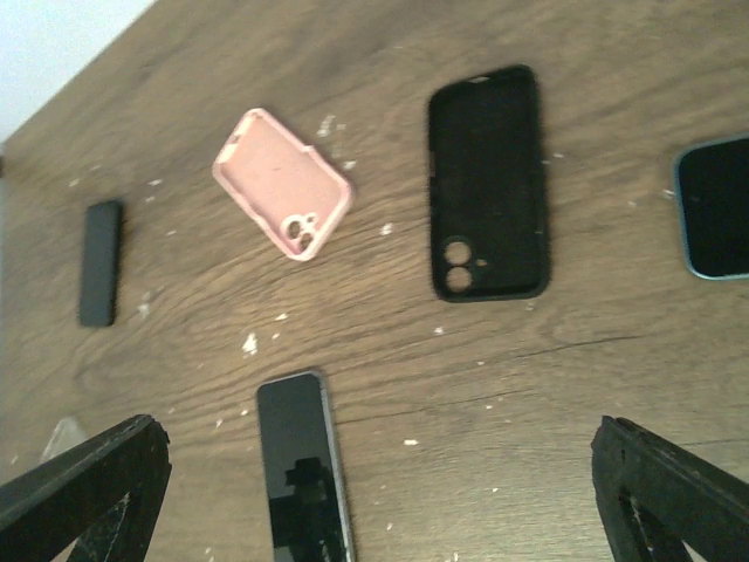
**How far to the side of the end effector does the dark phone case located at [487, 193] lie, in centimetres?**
7.1cm right

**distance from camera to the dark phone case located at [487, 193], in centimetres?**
~29.8cm

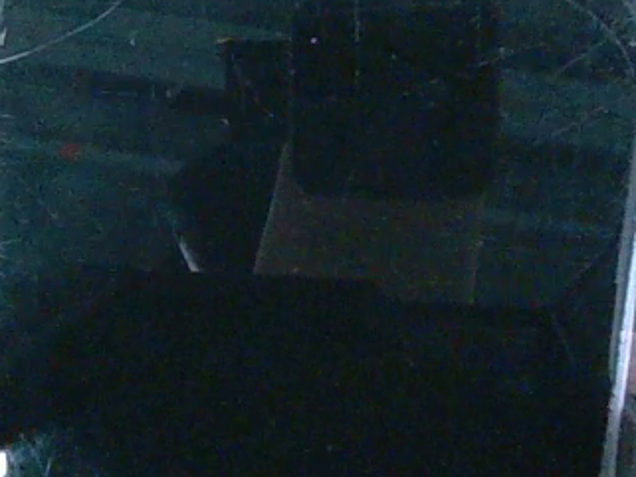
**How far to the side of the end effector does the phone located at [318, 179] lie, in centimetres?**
0.3cm right

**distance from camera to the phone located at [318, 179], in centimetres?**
~8.6cm

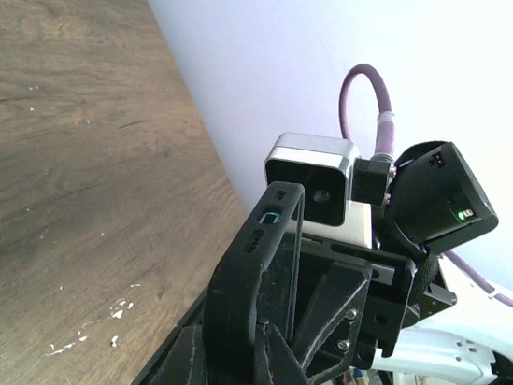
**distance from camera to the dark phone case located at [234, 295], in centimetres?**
~8.3cm

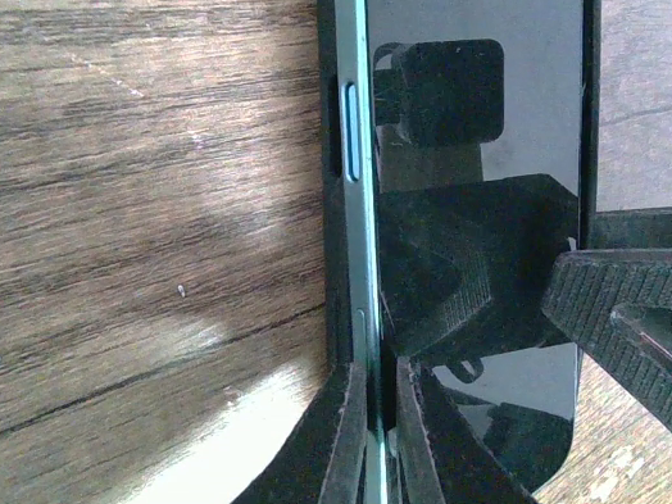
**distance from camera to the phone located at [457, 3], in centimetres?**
~10.1cm

